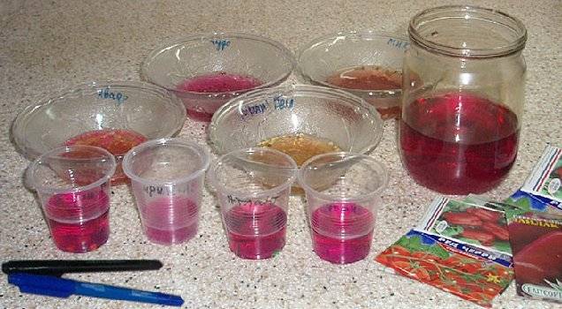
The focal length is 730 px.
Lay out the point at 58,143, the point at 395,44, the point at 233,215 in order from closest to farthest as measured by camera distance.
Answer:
the point at 233,215
the point at 58,143
the point at 395,44

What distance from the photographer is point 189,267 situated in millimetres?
823

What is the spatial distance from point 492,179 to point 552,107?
28 cm

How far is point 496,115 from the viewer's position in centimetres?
94

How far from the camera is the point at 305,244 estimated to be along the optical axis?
86 centimetres

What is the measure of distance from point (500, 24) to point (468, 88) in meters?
0.10

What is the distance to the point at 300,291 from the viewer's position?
0.78 m

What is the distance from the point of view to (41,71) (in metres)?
1.26

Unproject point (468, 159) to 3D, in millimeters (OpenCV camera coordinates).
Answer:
(230, 6, 899)

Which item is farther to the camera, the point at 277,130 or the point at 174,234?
the point at 277,130

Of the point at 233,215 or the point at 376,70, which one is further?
the point at 376,70

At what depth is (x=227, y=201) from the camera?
82 centimetres

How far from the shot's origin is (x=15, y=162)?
1029mm

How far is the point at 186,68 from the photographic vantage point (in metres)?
1.20

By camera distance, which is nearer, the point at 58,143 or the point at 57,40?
the point at 58,143

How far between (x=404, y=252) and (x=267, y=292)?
0.17 metres

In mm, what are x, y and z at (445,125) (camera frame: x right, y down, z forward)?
(210, -37, 936)

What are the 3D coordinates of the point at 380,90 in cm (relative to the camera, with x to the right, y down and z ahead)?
(14, -9, 106)

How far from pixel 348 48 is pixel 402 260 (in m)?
0.52

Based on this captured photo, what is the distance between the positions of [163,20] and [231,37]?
243mm

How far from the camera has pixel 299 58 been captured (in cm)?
117

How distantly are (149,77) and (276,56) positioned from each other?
21cm

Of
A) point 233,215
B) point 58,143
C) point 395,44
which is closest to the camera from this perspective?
point 233,215
